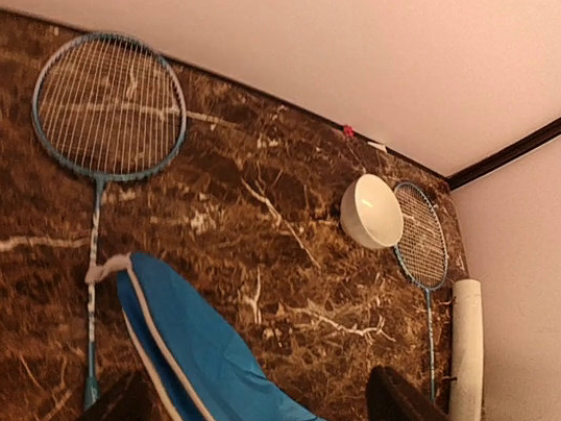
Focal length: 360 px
[request] which one closer to camera, pixel x=74, y=175 or pixel x=510, y=202?
[reply] Pixel x=74, y=175
[request] Quick one: depth of pixel x=181, y=56? Answer in m.
[reply] Approx. 0.514 metres
[request] What depth would a depth sensor at the camera report for pixel x=45, y=353? Answer in m.
[reply] Approx. 0.266 metres
[request] Range to pixel x=540, y=166? Answer in m.
[reply] Approx. 0.758 metres
